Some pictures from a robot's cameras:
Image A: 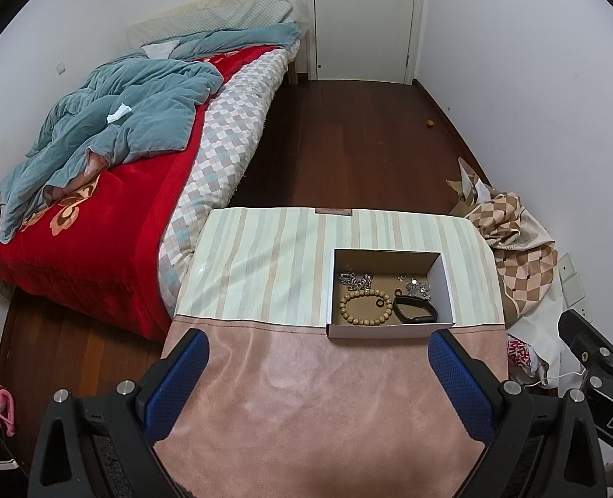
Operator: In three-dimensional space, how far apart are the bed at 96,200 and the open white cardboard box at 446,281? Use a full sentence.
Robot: The actual distance between the bed at 96,200 and the open white cardboard box at 446,281 is close to 77.8 centimetres.
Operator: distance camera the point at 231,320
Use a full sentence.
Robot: The z-distance from the camera to the point at 231,320 is 40.3 centimetres.
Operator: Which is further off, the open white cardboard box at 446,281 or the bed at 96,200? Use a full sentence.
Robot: Of the pair the open white cardboard box at 446,281 and the bed at 96,200, the one farther out is the bed.
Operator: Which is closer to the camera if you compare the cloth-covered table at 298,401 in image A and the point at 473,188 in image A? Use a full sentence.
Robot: The cloth-covered table at 298,401 in image A and the point at 473,188 in image A differ in depth, and the closer of them is the cloth-covered table at 298,401 in image A.
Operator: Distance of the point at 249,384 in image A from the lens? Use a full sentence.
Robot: Along the camera's viewing axis, the point at 249,384 in image A is 34.6 centimetres out.
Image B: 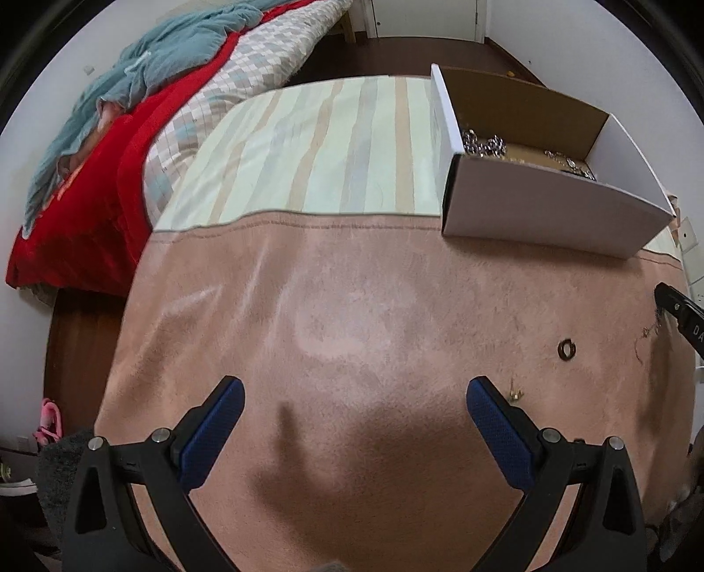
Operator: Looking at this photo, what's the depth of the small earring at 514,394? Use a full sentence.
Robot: The scene depth at the small earring at 514,394 is 12.3 centimetres.
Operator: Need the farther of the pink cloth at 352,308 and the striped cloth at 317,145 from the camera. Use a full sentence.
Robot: From the camera's viewpoint, the farther of the pink cloth at 352,308 and the striped cloth at 317,145 is the striped cloth.
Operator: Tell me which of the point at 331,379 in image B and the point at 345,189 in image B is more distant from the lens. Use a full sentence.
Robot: Given the point at 331,379 in image B and the point at 345,189 in image B, the farther one from the lens is the point at 345,189 in image B.
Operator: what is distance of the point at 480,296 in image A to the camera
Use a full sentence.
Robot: The point at 480,296 in image A is at a depth of 39.5 centimetres.
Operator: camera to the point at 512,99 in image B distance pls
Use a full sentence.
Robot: The point at 512,99 in image B appears at a camera distance of 14.3 centimetres.
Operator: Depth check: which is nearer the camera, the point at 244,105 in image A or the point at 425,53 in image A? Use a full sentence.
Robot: Of the point at 425,53 in image A and the point at 244,105 in image A, the one nearer the lens is the point at 244,105 in image A.
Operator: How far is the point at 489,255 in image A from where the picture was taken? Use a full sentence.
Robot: The distance from the camera to the point at 489,255 in image A is 44.1 centimetres.
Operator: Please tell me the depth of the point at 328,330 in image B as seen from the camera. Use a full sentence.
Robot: Seen from the camera, the point at 328,330 in image B lies at a depth of 15.1 centimetres.
